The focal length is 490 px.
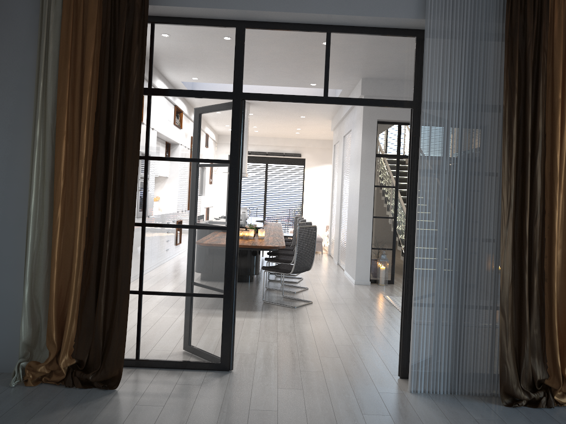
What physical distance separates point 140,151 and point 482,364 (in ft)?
9.75

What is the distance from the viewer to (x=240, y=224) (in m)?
7.78

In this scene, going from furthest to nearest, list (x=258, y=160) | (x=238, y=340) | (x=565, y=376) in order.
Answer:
(x=258, y=160), (x=238, y=340), (x=565, y=376)

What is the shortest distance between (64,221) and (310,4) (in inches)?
92.2

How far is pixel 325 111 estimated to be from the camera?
1103 centimetres

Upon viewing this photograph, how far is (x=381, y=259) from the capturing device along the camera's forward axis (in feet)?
26.1

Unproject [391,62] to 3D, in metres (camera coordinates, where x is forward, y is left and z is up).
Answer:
(3.78, -0.83, 1.06)

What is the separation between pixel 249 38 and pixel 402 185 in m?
8.95

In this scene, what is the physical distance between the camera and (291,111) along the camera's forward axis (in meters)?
11.3

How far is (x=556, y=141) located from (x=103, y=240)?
10.7ft

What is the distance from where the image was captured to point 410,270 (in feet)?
12.4

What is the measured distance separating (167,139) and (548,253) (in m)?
2.91

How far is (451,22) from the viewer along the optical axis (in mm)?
3546

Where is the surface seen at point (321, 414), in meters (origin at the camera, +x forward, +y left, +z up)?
(3.09, -0.25, -1.36)

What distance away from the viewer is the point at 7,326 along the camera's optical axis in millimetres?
3536

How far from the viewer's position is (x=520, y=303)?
3.42m

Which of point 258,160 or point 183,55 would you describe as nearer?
point 183,55

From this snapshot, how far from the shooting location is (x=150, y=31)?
3761mm

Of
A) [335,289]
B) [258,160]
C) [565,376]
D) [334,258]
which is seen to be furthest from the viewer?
[258,160]

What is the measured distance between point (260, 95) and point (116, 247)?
5.06 ft

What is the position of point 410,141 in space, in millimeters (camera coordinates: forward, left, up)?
(3792, -990, 450)

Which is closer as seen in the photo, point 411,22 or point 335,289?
point 411,22

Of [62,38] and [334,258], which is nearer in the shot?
[62,38]
